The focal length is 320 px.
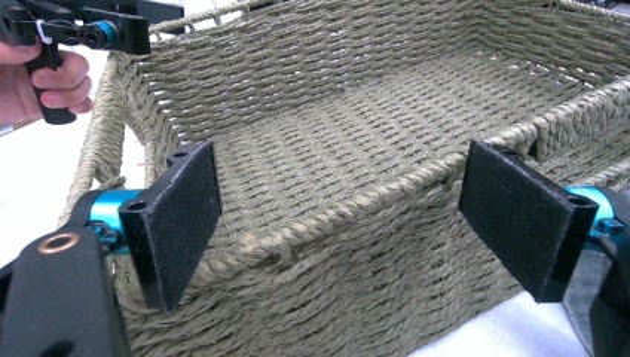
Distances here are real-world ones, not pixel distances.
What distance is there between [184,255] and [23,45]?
248mm

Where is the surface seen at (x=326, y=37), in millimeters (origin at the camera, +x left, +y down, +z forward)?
(-12, -146, 336)

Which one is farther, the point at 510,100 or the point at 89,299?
the point at 510,100

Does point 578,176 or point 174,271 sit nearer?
point 174,271

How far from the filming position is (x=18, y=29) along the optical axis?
0.207 metres

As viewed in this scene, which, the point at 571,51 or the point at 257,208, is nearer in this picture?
the point at 257,208

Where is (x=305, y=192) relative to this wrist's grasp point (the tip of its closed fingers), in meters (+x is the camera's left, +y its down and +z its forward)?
(0.017, 0.005, 0.150)

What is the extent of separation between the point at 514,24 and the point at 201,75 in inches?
13.12

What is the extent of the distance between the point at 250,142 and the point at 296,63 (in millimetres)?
97

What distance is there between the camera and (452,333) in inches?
6.77

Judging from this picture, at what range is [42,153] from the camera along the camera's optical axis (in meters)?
0.392

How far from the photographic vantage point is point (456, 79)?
0.349 meters

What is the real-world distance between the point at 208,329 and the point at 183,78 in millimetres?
260

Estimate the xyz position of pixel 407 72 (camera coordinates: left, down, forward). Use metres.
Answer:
(-0.109, -0.124, 0.379)

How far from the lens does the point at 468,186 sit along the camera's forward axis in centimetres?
9.9

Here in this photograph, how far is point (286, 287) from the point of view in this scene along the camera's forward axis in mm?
113

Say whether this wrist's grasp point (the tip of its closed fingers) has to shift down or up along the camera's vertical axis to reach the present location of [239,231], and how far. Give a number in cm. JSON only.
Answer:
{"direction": "down", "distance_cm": 3.3}

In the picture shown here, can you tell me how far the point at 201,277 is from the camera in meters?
0.086

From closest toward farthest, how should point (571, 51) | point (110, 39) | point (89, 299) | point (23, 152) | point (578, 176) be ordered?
point (89, 299), point (578, 176), point (110, 39), point (571, 51), point (23, 152)

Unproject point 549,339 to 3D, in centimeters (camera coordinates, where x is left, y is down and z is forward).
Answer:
(-11.9, 8.2, 16.2)

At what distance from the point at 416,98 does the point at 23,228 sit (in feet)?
1.301

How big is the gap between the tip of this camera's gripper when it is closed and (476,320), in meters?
0.123

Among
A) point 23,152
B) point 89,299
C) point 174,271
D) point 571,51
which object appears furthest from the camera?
point 23,152

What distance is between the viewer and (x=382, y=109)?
0.332 meters

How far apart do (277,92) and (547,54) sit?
0.278 meters

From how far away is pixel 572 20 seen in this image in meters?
0.296

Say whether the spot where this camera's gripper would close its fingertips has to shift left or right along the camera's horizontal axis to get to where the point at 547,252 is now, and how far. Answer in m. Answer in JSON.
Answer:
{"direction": "right", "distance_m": 0.042}
